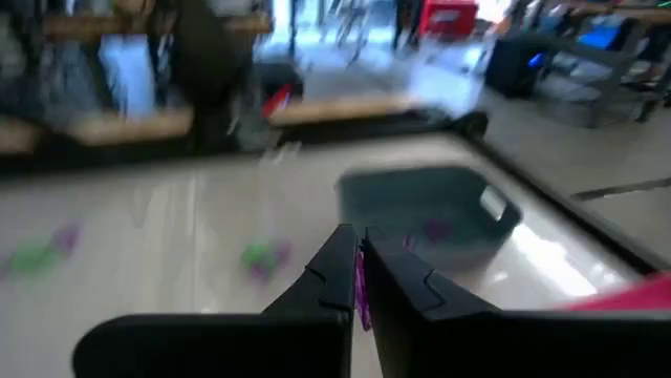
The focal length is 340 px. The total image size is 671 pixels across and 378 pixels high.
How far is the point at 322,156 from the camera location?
0.480 meters

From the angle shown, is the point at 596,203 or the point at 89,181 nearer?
the point at 89,181

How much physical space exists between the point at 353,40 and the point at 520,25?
180.7cm

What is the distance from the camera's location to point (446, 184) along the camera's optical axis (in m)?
0.362

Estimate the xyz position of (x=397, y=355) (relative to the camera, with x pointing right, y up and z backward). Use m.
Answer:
(0.013, -0.035, -0.071)

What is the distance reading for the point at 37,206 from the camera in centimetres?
36.9

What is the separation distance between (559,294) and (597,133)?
299.1 centimetres

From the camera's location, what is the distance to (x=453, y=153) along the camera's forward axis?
0.503m

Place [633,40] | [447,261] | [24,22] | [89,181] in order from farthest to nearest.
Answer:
[633,40]
[24,22]
[89,181]
[447,261]

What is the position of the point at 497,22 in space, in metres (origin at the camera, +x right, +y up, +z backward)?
(1.908, 1.916, -3.945)

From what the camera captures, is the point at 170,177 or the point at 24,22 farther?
the point at 24,22

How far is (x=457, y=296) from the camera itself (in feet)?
0.209

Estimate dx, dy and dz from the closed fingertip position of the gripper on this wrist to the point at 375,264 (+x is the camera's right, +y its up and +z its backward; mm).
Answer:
(0, -1, 24)

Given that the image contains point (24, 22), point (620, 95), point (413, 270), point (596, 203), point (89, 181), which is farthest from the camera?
point (620, 95)

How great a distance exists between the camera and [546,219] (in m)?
0.380

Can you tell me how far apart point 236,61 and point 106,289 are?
0.272 m

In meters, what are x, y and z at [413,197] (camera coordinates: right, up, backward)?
(0.085, -0.011, -0.363)

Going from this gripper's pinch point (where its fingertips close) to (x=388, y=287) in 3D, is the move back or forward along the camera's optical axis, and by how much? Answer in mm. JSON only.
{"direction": "back", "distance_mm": 33}

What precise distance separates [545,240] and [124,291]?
40.1 cm

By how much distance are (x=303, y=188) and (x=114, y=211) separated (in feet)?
0.680

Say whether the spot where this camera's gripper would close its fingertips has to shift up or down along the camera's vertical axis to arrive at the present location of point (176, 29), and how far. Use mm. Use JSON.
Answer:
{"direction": "up", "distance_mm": 187}

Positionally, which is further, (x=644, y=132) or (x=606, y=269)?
(x=644, y=132)

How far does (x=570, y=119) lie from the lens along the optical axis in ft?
9.198

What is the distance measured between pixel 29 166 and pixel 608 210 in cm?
232.3

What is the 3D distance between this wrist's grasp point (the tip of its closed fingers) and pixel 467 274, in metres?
0.236

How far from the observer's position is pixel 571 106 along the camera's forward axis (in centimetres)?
295.8

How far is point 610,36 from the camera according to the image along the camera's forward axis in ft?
8.256
